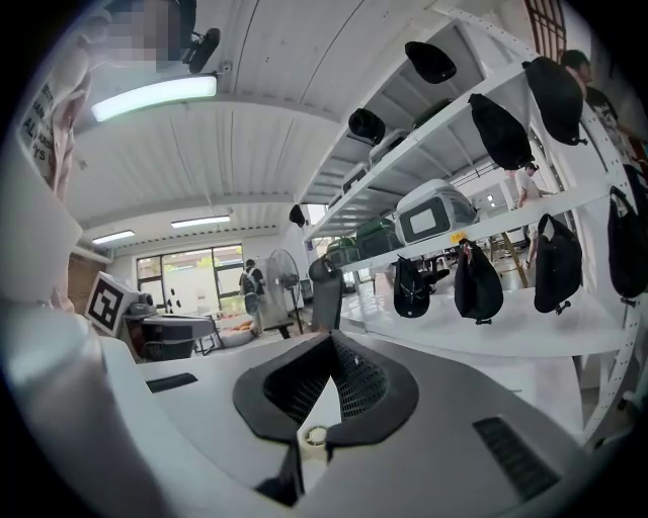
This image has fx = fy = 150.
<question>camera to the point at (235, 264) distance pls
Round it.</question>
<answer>13 ft</answer>
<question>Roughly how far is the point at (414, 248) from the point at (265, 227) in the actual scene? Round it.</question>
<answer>15 ft</answer>
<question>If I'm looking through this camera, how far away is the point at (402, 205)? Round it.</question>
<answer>2 ft</answer>
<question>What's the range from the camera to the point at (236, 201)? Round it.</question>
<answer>8 ft</answer>
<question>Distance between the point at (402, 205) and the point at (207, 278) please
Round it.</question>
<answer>16 ft</answer>
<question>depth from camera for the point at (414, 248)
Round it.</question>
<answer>2 ft</answer>
